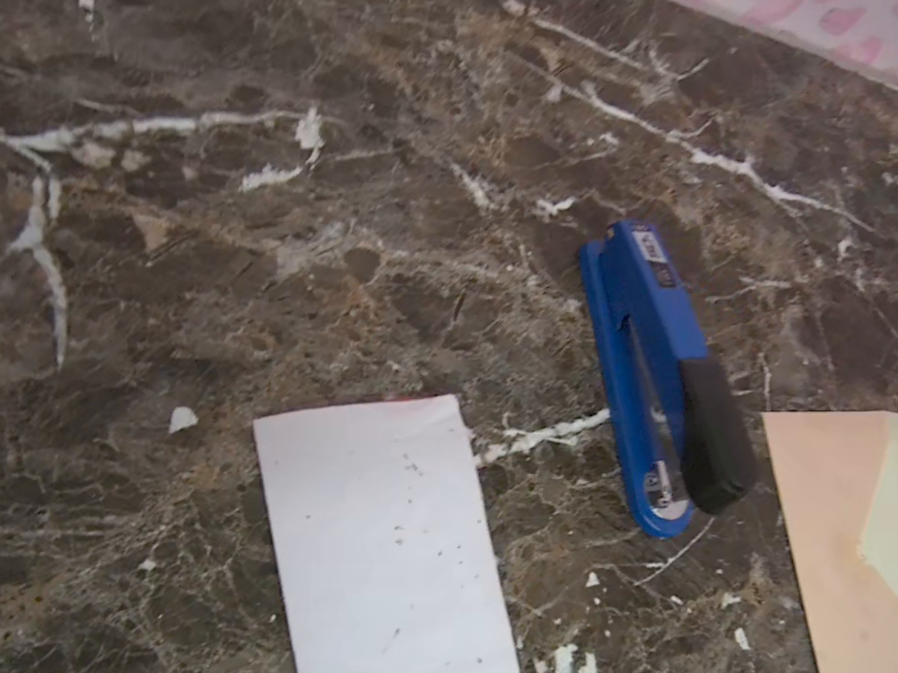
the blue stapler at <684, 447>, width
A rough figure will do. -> In reality, the blue stapler at <684, 447> is 6 centimeters wide.
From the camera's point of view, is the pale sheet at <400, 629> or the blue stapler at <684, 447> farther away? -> Between the blue stapler at <684, 447> and the pale sheet at <400, 629>, the object deeper in the scene is the blue stapler.
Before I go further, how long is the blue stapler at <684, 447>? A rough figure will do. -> Judging from the image, the blue stapler at <684, 447> is about 14 centimeters long.
